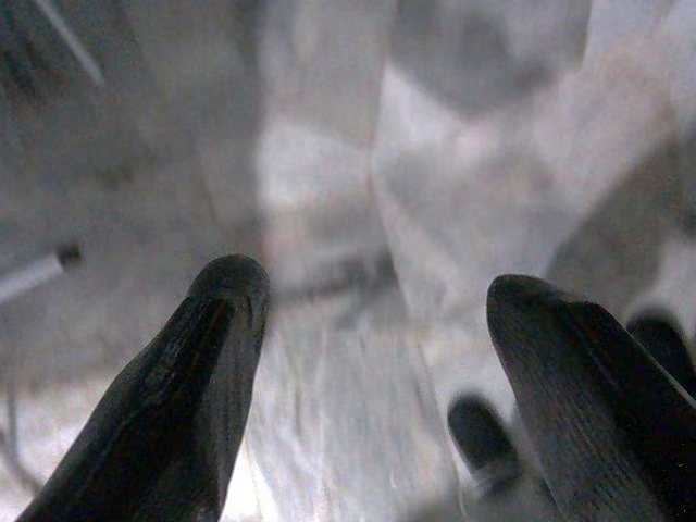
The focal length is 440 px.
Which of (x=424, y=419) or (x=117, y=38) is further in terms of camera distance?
(x=117, y=38)

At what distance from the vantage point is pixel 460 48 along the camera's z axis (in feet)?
2.197

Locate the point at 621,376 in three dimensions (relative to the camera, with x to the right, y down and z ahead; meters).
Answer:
(0.038, 0.016, 0.062)

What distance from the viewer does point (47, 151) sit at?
0.861 m

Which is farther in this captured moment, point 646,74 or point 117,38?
point 117,38

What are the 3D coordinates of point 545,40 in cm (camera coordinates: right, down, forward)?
(28.6, -32.4, 64.4)

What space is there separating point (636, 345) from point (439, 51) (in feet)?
2.305

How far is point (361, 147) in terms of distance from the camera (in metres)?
0.691

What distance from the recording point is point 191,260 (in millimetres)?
738

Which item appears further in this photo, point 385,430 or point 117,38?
point 117,38

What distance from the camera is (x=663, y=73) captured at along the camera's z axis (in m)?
0.610

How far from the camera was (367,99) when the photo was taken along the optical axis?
2.282 ft

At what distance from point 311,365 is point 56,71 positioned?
30.69 inches

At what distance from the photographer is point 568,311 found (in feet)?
0.238

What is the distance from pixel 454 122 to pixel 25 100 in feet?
2.775

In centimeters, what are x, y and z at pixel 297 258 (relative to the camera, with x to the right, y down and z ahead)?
(-8.5, -0.4, 69.5)

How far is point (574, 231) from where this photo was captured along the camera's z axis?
24.22 inches

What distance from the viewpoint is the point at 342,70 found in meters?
0.711

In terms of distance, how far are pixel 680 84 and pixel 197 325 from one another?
763 millimetres

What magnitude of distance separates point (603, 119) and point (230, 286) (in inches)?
27.17

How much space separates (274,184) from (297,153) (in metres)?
0.062
